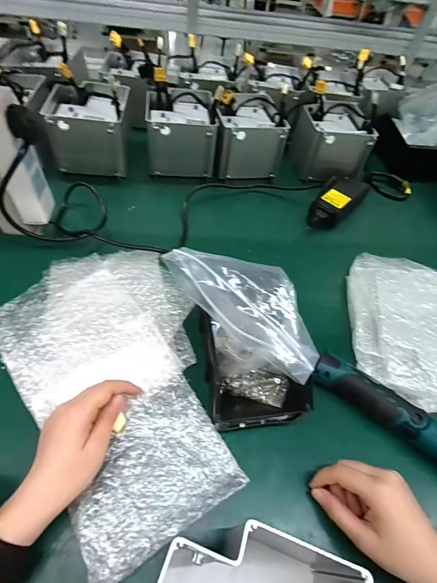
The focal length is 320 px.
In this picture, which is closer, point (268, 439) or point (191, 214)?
point (268, 439)

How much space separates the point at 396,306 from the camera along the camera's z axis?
1.497ft

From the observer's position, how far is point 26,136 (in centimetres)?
38.4

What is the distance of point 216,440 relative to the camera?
340mm

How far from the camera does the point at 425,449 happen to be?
336mm

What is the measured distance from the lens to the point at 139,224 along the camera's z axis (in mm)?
534

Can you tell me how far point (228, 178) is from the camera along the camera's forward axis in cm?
63.9

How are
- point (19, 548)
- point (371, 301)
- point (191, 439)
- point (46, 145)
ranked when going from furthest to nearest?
point (46, 145), point (371, 301), point (191, 439), point (19, 548)

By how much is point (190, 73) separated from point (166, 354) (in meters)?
0.702

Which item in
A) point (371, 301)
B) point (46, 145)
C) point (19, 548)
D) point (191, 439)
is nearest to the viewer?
point (19, 548)

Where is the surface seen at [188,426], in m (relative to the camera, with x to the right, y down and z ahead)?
(-0.033, 0.148, 0.345)

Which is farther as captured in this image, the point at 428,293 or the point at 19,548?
the point at 428,293

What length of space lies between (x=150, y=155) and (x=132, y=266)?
26.1 centimetres

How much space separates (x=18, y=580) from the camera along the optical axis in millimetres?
252

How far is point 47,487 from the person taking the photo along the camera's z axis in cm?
26.1

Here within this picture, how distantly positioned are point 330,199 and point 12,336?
548 millimetres

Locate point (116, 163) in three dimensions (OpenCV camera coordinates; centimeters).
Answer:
(-18.8, -23.5, 58.1)

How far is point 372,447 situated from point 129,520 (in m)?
0.263

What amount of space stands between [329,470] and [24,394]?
12.70 inches

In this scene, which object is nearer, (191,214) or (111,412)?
(111,412)

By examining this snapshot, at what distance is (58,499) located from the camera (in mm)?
265

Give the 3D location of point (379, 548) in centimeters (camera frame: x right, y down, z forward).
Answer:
(13.6, 21.7, 26.7)

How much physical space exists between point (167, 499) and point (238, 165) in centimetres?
55.8
